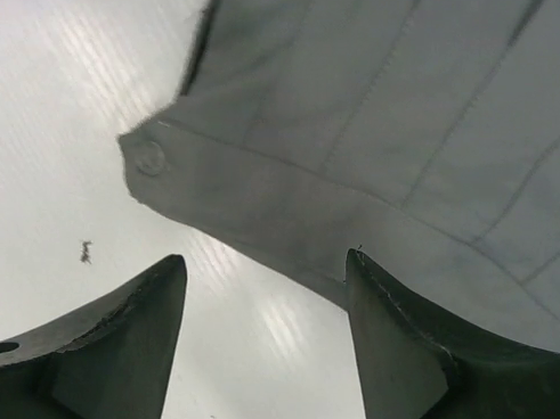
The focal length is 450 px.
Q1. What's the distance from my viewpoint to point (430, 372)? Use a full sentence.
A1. Along the camera's viewing axis, point (430, 372) is 67 millimetres out.

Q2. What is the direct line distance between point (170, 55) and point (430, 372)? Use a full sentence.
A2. A straight line from point (170, 55) to point (430, 372) would be 183 millimetres long.

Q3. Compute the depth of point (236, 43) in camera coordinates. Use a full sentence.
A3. Looking through the camera, point (236, 43) is about 202 millimetres away.

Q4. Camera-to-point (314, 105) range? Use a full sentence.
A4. The distance between the lens and point (314, 105) is 208 millimetres.

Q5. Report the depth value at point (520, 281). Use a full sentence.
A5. Point (520, 281) lies at roughly 225 millimetres from the camera.

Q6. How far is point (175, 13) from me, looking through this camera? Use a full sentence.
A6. From the lens, point (175, 13) is about 200 millimetres away.

